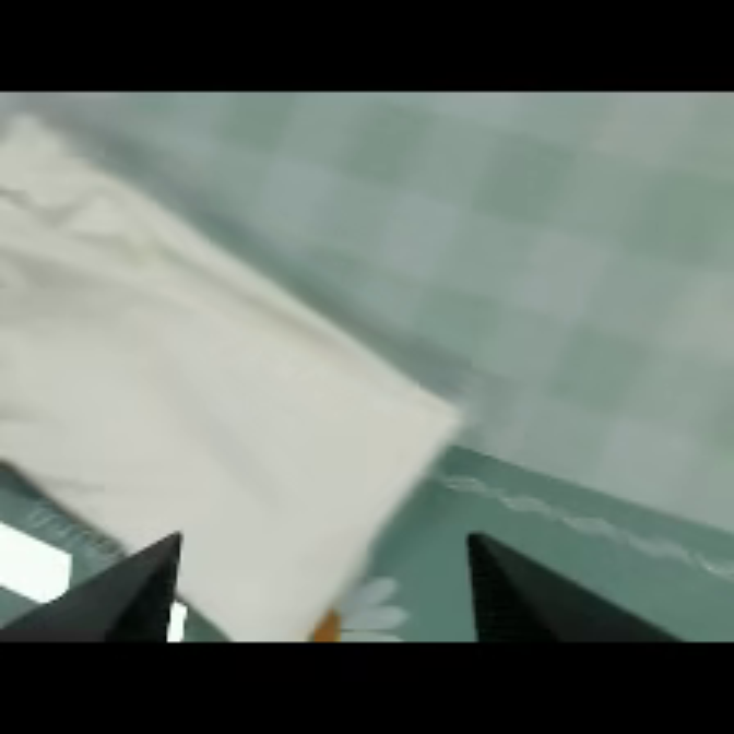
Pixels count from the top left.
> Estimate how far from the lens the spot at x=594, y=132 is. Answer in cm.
Around 35cm
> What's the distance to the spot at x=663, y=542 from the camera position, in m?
Around 0.38m
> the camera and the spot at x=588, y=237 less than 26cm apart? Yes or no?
No
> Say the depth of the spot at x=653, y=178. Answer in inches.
Around 14in
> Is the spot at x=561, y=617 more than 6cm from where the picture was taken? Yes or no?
Yes
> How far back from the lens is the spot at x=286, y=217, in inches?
Around 17in
